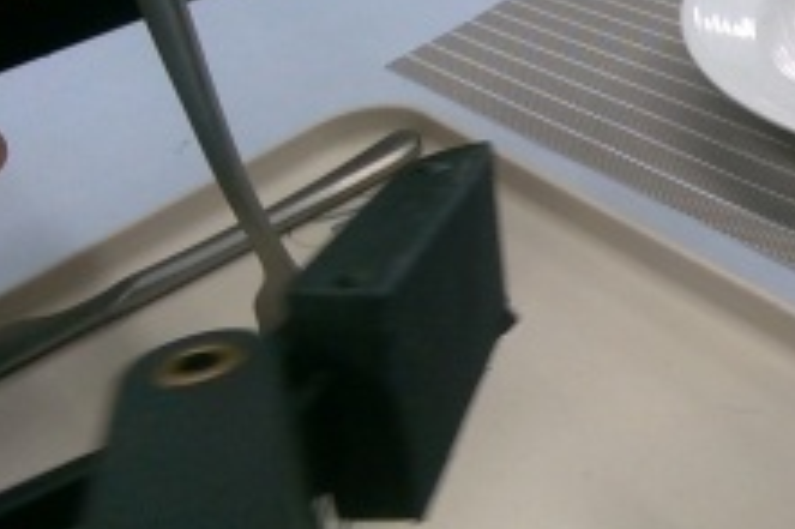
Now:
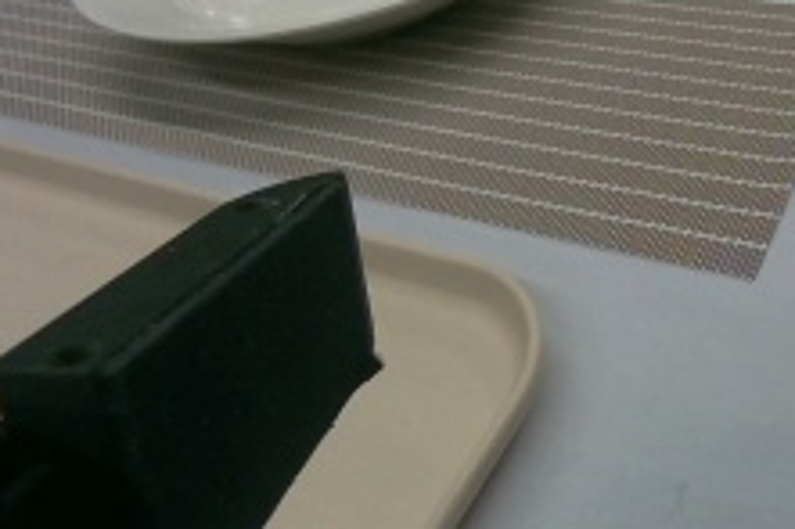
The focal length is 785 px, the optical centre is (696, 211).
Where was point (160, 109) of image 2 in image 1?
[766, 201]
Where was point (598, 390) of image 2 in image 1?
out of view
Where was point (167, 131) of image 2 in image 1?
[787, 236]
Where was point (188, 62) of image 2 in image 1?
[777, 139]
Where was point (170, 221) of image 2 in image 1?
out of view
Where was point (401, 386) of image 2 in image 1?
out of view
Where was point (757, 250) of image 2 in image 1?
out of view
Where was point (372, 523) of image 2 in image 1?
out of view
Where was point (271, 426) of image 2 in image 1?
on the gripper
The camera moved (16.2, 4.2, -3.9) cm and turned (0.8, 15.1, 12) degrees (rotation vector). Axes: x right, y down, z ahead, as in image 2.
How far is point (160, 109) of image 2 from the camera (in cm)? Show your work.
Same point in image 1: (766, 201)
Lens distortion: small
With the camera's turn undone = (766, 201) rotated by (-0.8, -15.1, -12) degrees = (557, 219)
Disparity in x = 557 − 160 = 397 px
Pixels from centre = 557 − 696 = -139 px
Depth = (focal length × move right − pixels from centre × move ahead) / disparity = (785 × 16.2 − (-139) × (-3.9)) / 397 = (12717 − 542.1) / 397 = 12174.9 / 397 = 30.7 cm
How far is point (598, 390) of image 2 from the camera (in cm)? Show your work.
Same point in image 1: out of view, so can't triangulate
Depth by eye ≈ 19.0 cm
